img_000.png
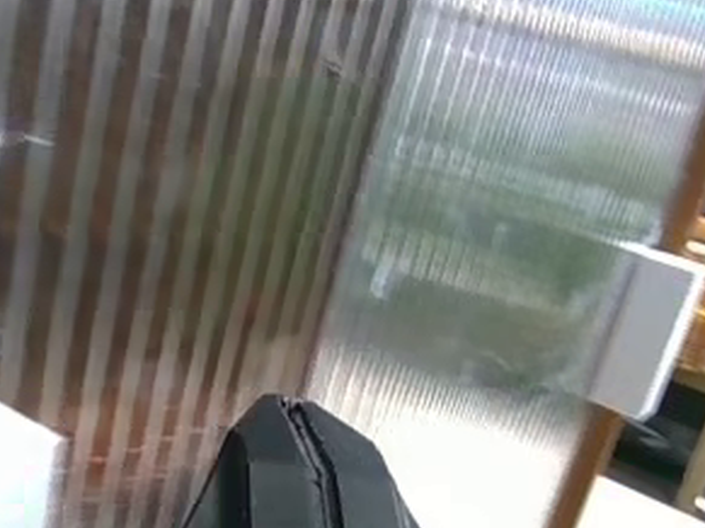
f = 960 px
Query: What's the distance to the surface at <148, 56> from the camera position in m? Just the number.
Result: 0.127
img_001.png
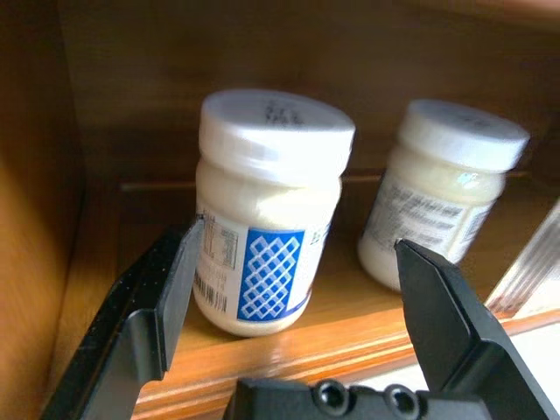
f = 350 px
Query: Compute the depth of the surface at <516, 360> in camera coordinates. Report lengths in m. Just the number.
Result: 0.070
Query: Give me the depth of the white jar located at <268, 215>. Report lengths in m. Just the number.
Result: 0.127
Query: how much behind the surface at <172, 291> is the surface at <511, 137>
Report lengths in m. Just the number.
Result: 0.079
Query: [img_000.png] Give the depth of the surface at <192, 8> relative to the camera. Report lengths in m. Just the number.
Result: 0.131
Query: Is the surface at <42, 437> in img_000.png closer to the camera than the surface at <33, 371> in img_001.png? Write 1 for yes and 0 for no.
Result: 1
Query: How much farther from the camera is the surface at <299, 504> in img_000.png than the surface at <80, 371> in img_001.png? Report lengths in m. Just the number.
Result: 0.021
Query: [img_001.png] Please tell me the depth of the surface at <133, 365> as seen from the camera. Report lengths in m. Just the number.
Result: 0.072
